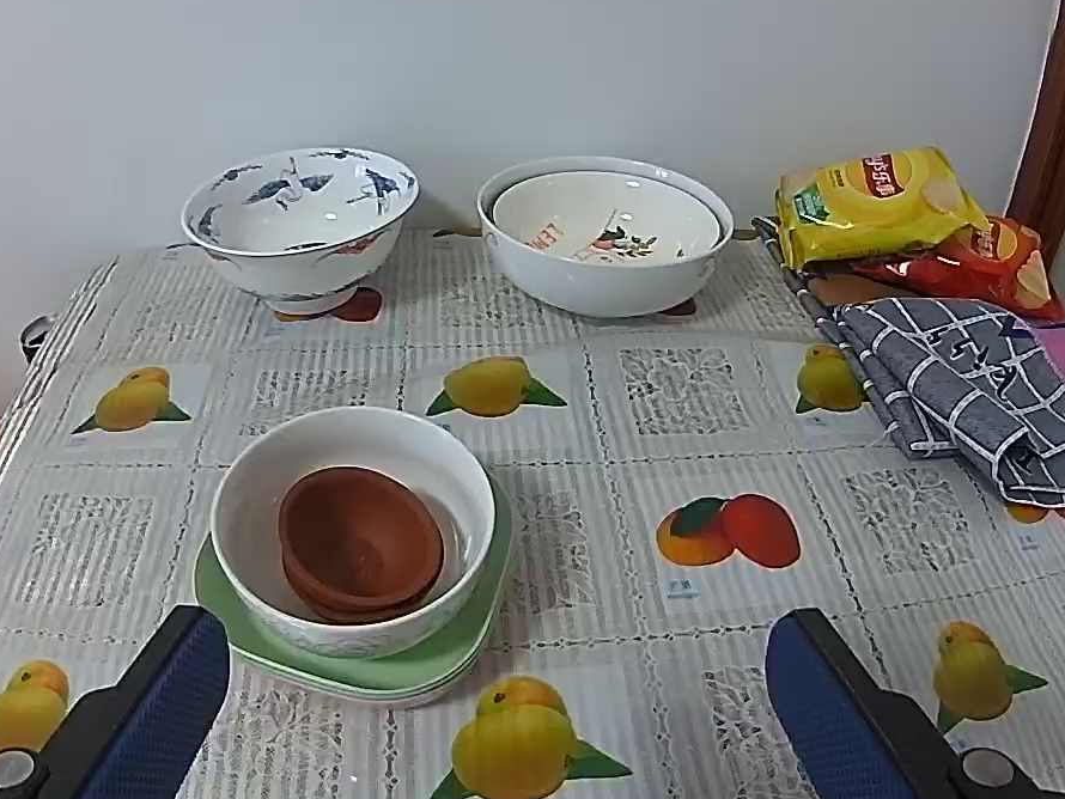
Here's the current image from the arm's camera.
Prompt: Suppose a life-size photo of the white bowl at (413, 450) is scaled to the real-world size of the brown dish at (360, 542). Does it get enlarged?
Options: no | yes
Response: no

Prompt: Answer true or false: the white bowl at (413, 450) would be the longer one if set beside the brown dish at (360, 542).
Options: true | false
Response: true

